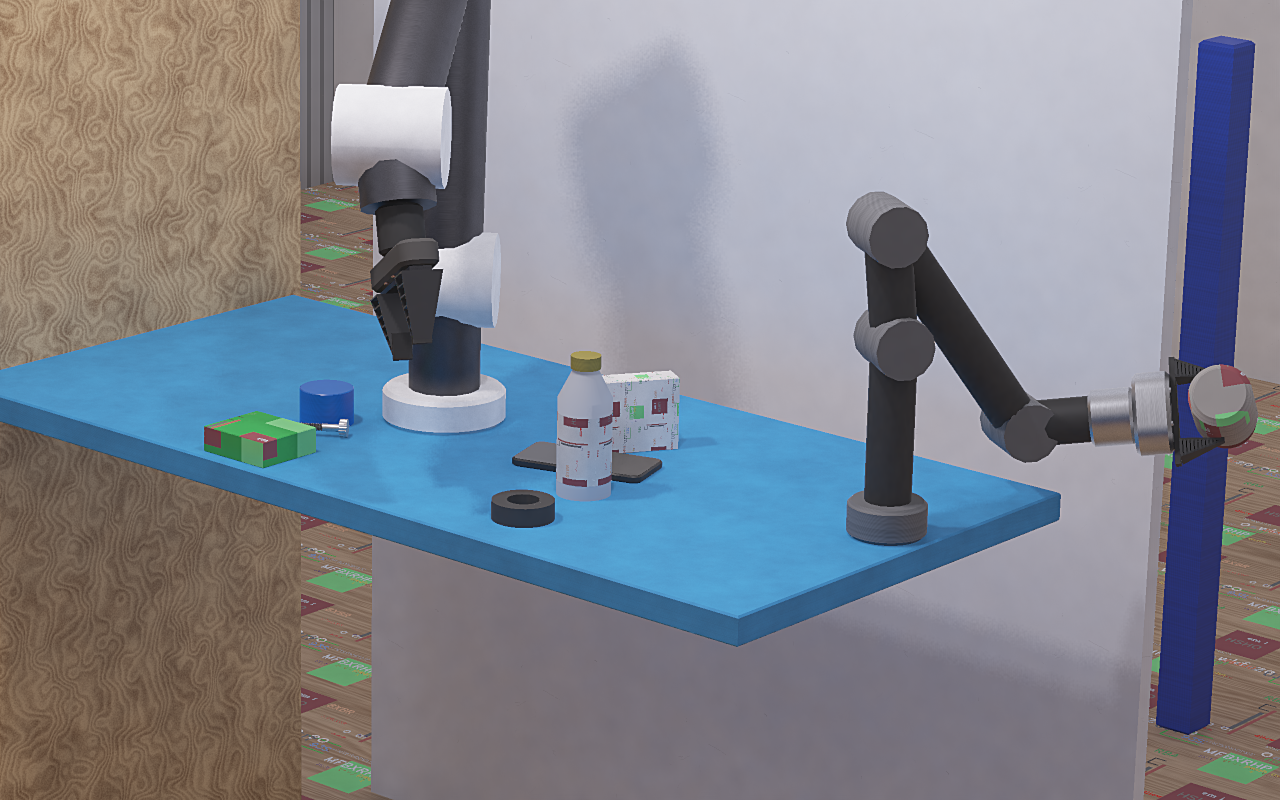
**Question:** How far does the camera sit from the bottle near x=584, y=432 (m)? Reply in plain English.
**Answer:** Somewhere near 3.88 m.

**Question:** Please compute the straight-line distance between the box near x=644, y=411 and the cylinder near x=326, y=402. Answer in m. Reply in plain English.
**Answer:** It's about 0.33 m.

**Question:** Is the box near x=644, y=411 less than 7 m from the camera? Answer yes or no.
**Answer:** yes

